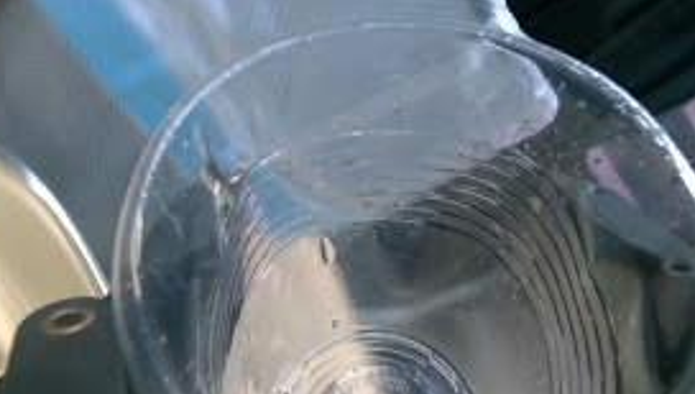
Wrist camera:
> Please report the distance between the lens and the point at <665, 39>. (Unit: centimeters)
It's roughly 175 centimeters from the lens.
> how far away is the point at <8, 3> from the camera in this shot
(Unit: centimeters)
Somewhere near 24 centimeters.
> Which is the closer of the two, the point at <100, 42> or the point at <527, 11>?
The point at <100, 42>, I think.
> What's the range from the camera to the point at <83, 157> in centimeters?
Roughly 26 centimeters.
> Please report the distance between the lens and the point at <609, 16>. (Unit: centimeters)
Estimated at 174 centimeters.
